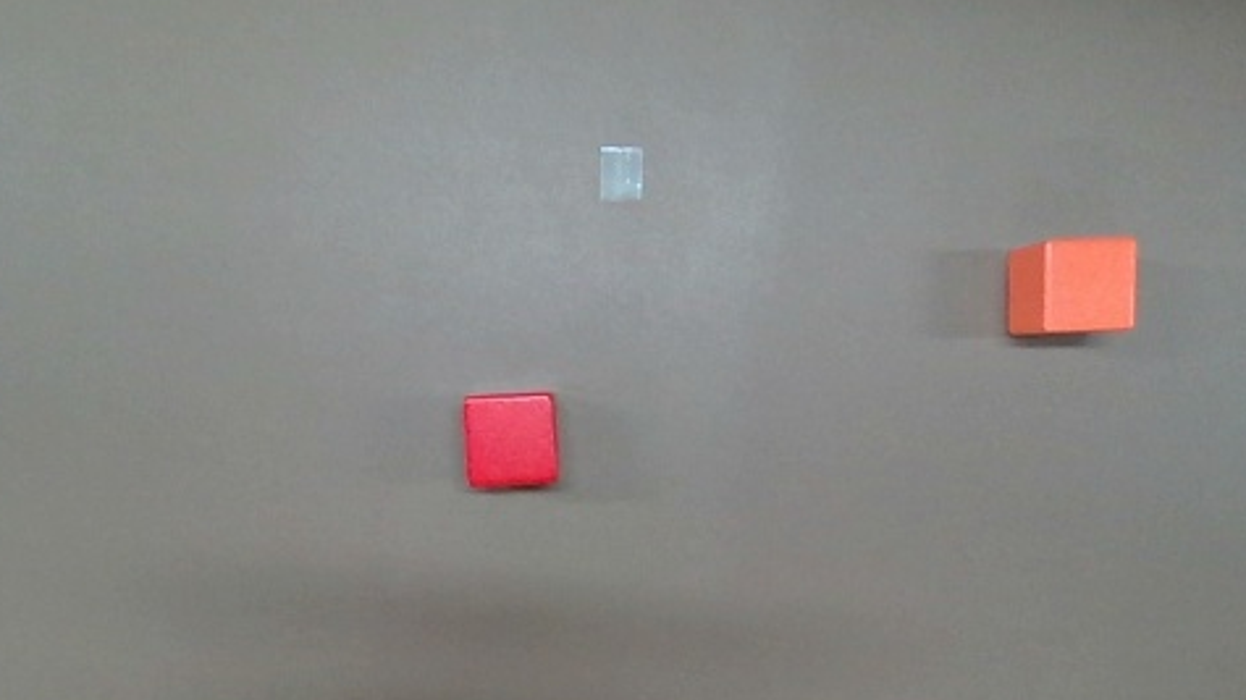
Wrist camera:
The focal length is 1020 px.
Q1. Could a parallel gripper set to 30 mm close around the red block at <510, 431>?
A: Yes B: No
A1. B

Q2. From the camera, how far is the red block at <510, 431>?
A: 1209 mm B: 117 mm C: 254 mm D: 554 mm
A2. D

